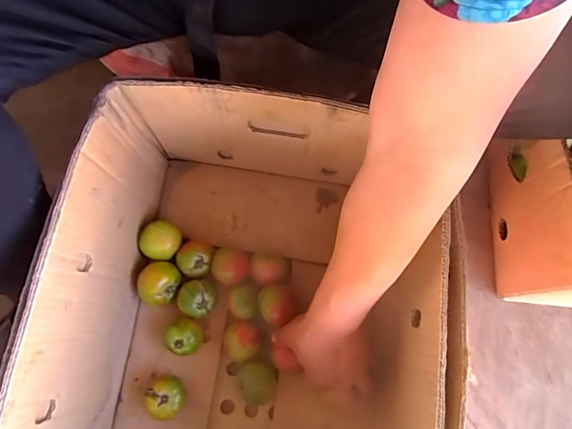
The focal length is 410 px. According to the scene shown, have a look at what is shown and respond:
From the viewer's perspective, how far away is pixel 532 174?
1.504ft

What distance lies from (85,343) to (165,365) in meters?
0.127

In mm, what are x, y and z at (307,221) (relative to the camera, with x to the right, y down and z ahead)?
(31, 9, 578)

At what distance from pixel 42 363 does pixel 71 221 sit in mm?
131

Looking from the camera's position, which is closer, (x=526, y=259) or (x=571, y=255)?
(x=571, y=255)

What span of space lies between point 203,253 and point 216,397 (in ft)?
0.614

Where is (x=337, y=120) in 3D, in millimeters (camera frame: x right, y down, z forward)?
(52, -95, 421)

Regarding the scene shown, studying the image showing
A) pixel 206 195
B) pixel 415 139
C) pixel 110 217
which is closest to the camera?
pixel 415 139

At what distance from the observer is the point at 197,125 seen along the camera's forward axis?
485 mm

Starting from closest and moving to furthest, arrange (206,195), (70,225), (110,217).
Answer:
(70,225)
(110,217)
(206,195)

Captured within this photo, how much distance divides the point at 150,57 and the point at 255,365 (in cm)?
42.3

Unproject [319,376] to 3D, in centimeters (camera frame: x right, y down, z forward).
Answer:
(3.7, 17.8, 45.3)

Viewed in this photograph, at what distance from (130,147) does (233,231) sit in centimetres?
17.2

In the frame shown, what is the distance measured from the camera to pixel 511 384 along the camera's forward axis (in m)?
0.560

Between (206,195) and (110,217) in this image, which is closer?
(110,217)

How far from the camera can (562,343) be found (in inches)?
22.33

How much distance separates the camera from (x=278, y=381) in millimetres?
527

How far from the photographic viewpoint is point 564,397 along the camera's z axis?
0.550 metres

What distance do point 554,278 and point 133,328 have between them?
19.84 inches

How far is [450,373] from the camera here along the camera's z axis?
1.156 feet

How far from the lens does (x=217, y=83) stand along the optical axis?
0.404 metres

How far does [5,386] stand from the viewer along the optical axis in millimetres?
336
